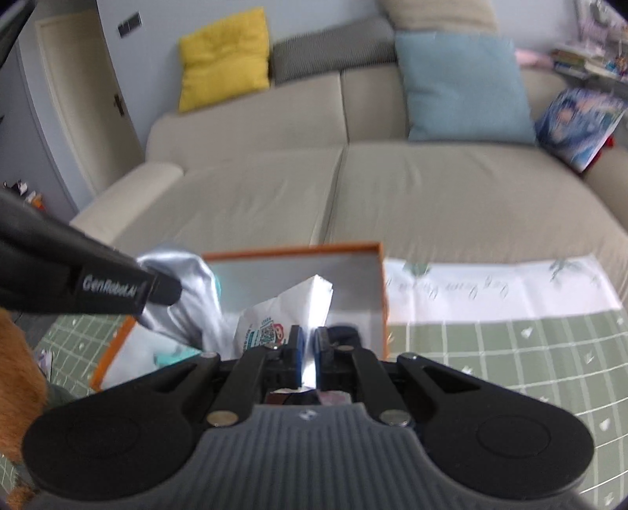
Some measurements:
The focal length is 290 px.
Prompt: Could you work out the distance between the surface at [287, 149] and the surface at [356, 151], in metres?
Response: It comes to 0.311 metres.

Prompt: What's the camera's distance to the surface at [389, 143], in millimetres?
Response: Roughly 809 millimetres.

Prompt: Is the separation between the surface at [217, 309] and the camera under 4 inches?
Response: No

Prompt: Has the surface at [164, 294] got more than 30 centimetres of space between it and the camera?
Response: No

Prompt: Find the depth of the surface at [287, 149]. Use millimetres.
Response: Maybe 1009 millimetres.

